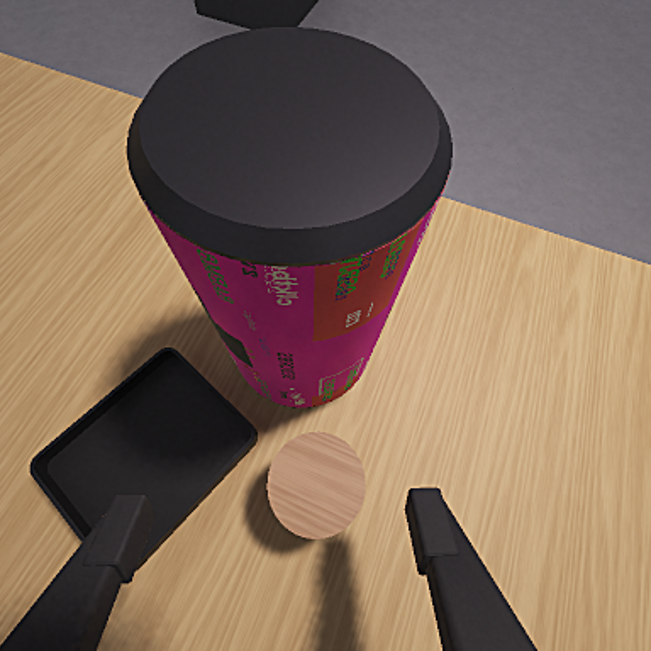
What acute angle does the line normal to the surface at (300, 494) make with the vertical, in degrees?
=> 0 deg
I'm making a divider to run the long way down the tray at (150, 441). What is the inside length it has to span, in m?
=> 0.068 meters
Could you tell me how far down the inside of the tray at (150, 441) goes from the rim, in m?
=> 0.008 meters
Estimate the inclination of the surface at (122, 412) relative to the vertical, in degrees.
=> 89 deg
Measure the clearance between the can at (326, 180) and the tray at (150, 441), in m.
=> 0.012 meters
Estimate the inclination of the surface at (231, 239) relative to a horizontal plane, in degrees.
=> 45 deg
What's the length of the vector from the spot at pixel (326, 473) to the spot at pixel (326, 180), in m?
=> 0.100 meters
